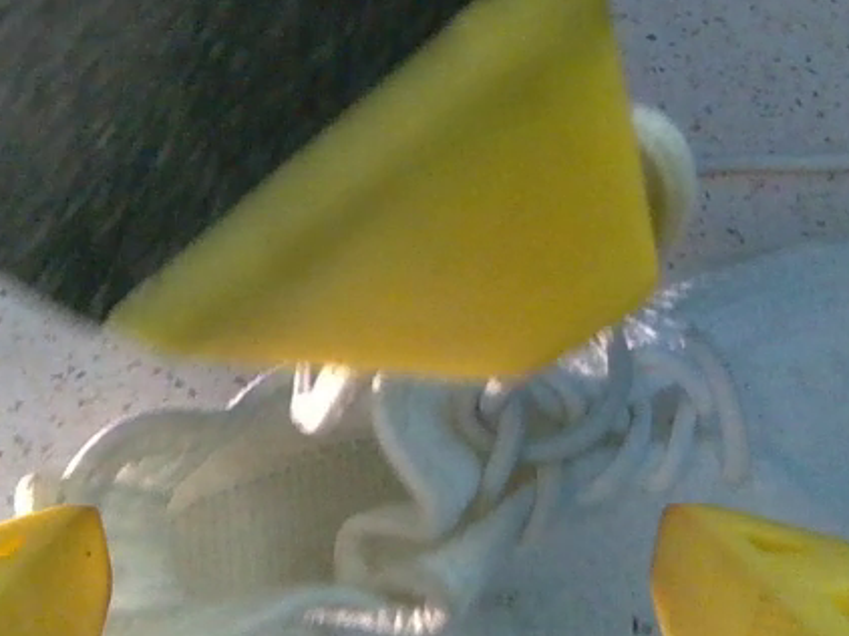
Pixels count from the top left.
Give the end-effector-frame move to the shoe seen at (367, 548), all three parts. For the tool tip to get to the shoe seen at (367, 548), move it 0.2 cm to the left, 4.6 cm down and 4.3 cm forward.
